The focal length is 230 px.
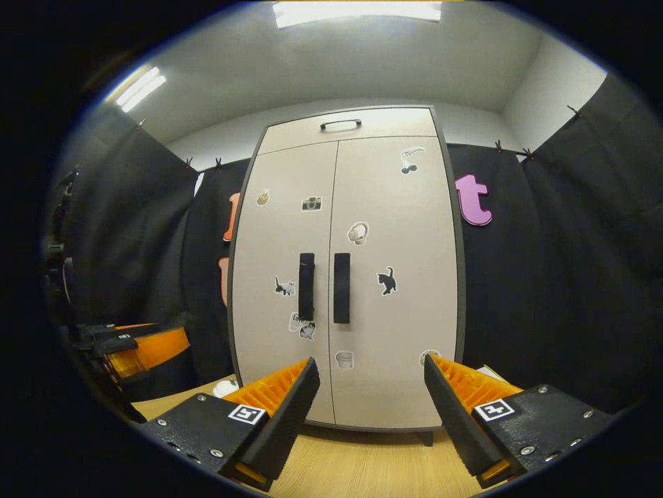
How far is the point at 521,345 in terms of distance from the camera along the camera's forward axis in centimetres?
57.1

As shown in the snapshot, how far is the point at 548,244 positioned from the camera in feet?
1.979

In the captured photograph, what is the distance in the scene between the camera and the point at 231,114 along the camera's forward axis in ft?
5.718

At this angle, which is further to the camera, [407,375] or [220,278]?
[220,278]

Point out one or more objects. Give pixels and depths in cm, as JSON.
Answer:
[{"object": "handles", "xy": [341, 288], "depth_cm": 39.9}]

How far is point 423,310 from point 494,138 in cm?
192.7

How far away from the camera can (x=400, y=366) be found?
1.167ft

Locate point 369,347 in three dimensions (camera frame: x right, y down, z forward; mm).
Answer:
(68, 215, 381)

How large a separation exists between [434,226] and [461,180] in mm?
665

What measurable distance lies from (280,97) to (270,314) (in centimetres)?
220.0

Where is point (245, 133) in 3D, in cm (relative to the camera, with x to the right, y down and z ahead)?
(-85.4, -121.0, 169.0)

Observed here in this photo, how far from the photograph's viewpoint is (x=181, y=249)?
1.024 meters

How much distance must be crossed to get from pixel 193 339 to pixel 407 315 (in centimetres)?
119.3

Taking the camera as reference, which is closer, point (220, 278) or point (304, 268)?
point (304, 268)

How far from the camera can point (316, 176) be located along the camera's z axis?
19.68 inches

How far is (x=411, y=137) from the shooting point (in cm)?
45.6

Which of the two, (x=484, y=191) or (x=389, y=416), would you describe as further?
(x=484, y=191)

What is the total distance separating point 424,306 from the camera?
0.369 metres
